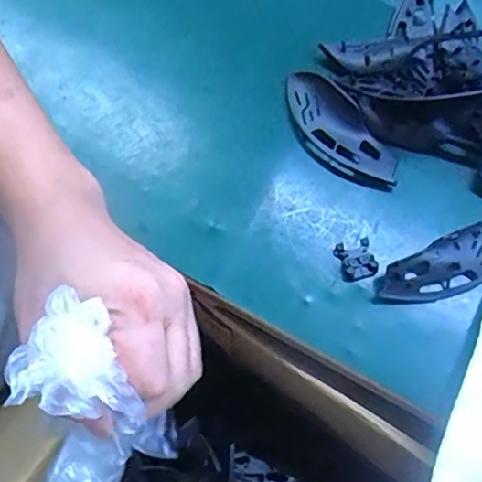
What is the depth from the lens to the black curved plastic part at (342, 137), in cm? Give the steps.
Edges: (294, 72), (387, 189)
Actual size parallel to the image plane ≈ 10.0 cm
Size in the image = sqrt((387 - 294)^2 + (189 - 72)^2) = 149 px
Focal length ≈ 560 px
Distance = focal length * actual size / size in the image = 560 * 10.0 / 149 = 37.6 cm
